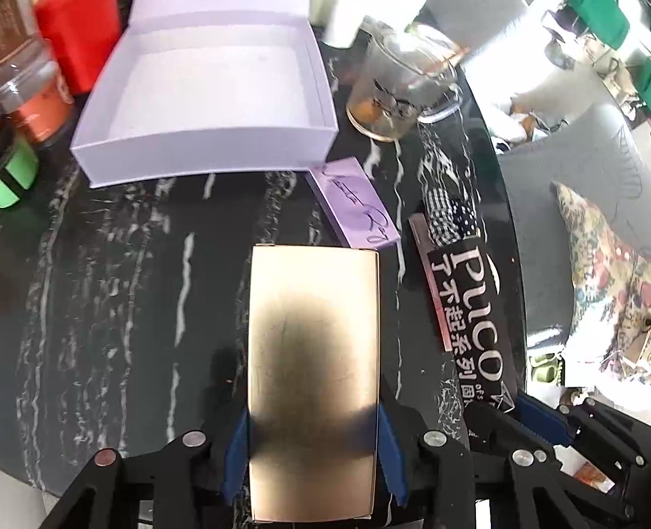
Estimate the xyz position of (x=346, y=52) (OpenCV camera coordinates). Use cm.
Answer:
(3.5, -31.7, 37.5)

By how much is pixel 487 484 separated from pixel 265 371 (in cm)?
7.6

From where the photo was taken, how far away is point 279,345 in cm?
9.5

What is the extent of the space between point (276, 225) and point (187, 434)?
20.1cm

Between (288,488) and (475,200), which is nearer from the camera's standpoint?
(288,488)

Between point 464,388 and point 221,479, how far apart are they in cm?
12.8

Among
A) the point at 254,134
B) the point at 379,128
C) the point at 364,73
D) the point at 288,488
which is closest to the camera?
the point at 288,488

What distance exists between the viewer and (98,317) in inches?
7.51

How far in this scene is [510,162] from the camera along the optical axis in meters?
0.521

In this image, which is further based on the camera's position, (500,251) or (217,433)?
(500,251)

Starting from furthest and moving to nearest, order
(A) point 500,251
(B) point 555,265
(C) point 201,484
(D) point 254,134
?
(B) point 555,265, (A) point 500,251, (D) point 254,134, (C) point 201,484

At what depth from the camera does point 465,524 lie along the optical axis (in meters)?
0.041

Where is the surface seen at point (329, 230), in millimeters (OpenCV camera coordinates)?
(4, -30, 268)

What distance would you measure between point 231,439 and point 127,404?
0.559 feet

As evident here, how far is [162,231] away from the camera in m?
0.227

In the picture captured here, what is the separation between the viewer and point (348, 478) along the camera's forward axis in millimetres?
88

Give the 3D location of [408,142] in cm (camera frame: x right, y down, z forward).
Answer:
(9.8, -14.6, 33.5)

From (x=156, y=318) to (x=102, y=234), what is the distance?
0.094 m

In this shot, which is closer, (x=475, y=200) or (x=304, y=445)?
(x=304, y=445)

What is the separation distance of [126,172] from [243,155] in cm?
10.6

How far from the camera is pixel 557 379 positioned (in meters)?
1.198

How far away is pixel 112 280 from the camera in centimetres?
20.3

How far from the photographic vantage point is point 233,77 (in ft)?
0.975
